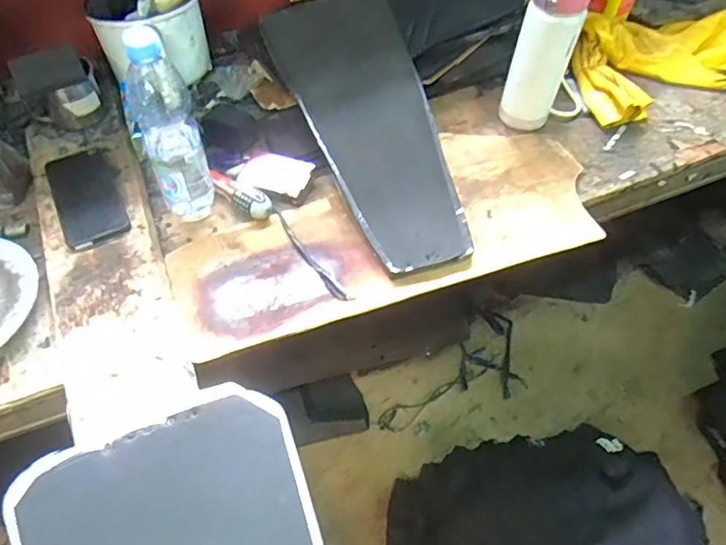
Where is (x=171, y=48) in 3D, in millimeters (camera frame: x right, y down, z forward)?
(-278, -324, 778)

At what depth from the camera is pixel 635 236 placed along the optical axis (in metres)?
1.604

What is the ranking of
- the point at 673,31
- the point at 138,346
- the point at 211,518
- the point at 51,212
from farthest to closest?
the point at 673,31, the point at 51,212, the point at 138,346, the point at 211,518

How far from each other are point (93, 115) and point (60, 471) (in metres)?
0.536

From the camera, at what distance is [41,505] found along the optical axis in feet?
1.490

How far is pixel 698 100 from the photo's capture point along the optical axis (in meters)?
0.875

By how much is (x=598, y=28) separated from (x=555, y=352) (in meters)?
0.853

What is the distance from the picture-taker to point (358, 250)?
67.8 centimetres

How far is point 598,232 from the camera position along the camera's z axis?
2.268ft

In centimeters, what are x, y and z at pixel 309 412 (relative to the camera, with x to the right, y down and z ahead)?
(-13.6, 35.5, 133.3)

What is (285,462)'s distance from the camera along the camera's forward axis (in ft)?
1.613

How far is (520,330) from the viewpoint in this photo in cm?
150.8

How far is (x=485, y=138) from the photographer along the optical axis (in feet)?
2.651

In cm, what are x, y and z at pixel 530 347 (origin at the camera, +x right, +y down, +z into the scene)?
(46.0, 20.8, 148.3)

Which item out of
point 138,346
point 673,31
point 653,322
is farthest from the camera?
point 653,322

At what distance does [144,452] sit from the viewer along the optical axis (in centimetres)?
49.1

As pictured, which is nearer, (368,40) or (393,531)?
(368,40)

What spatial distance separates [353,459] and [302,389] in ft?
0.697

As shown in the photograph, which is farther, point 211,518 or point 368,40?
point 368,40

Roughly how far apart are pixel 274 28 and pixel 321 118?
0.558 ft

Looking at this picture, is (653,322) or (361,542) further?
(653,322)

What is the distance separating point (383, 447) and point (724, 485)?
2.649ft

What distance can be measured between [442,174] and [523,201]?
0.122 meters
